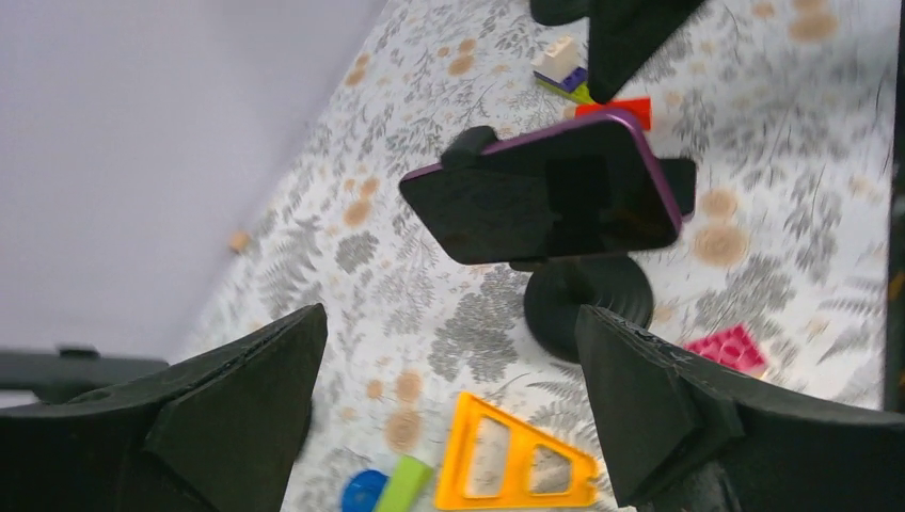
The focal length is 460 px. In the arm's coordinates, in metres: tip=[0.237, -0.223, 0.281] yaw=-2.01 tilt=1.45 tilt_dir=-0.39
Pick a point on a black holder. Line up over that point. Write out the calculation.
Black holder: at (601, 282)
Spot straight below the gripper: (579, 453)
Gap right in the image ≈ 0.040 m
Gap up in the image ≈ 0.137 m
Image right, in the arm's axes = (cos(yaw), sin(yaw)) = (cos(-2.01), sin(-2.01)) = (-0.425, -0.905)
Image up, in the arm's axes = (-sin(yaw), cos(yaw)) = (0.905, -0.425)
Move = gap right × image right + gap up × image up = 0.040 × (-0.425, -0.905) + 0.137 × (0.905, -0.425) = (0.107, -0.094) m
Goal = tip + move = (0.237, -0.223) + (0.107, -0.094) = (0.344, -0.317) m
Distance to move = √(0.107² + (-0.094)²) = 0.142 m
Lined up to begin with (within 0.02 m)? 0.142 ≥ 0.02, so no
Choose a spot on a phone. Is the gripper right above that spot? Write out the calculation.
Phone: at (560, 194)
Spot straight below the gripper: (579, 453)
Gap right in the image ≈ 0.037 m (measured parallel to the ground, though from here the point appears left of the landing spot)
Gap up in the image ≈ 0.074 m
Image right, in the arm's axes = (cos(yaw), sin(yaw)) = (cos(-2.01), sin(-2.01)) = (-0.425, -0.905)
Image up, in the arm's axes = (-sin(yaw), cos(yaw)) = (0.905, -0.425)
Move = gap right × image right + gap up × image up = 0.037 × (-0.425, -0.905) + 0.074 × (0.905, -0.425) = (0.051, -0.065) m
Goal = tip + move = (0.237, -0.223) + (0.051, -0.065) = (0.288, -0.288) m
Distance to move = √(0.051² + (-0.065)²) = 0.083 m
Lined up (within 0.02 m)? 0.083 ≥ 0.02, so no
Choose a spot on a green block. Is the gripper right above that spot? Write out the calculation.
Green block: at (413, 472)
Spot straight below the gripper: (579, 453)
Gap right in the image ≈ -0.136 m
Gap up in the image ≈ -0.007 m
Image right, in the arm's axes = (cos(yaw), sin(yaw)) = (cos(-2.01), sin(-2.01)) = (-0.425, -0.905)
Image up, in the arm's axes = (-sin(yaw), cos(yaw)) = (0.905, -0.425)
Move = gap right × image right + gap up × image up = -0.136 × (-0.425, -0.905) + (-0.007) × (0.905, -0.425) = (0.051, 0.126) m
Goal = tip + move = (0.237, -0.223) + (0.051, 0.126) = (0.288, -0.097) m
Distance to move = √(0.051² + 0.126²) = 0.136 m
Lined up (within 0.02 m)? 0.136 ≥ 0.02, so no
